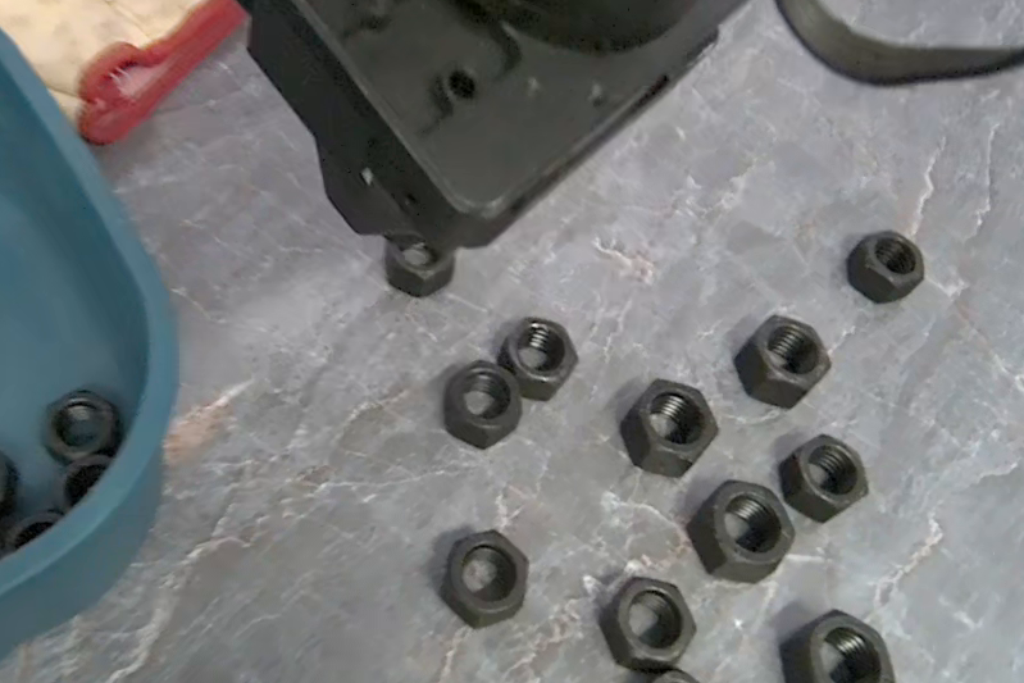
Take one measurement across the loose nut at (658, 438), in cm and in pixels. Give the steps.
Real size: about 2.8 cm
Edges: (636, 464), (699, 392)
Size in the image = sqrt((699 - 636)^2 + (464 - 392)^2) = 96 px
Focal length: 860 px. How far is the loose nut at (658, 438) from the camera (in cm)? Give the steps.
Distance from the camera = focal length * real size / size in the image = 860 * 2.8 / 96 = 25.1 cm
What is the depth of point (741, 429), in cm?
26.8
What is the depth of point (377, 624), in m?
0.228
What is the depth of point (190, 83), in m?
0.303
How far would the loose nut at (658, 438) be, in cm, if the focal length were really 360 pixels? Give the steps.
Distance from the camera = focal length * real size / size in the image = 360 * 2.8 / 96 = 10.5 cm
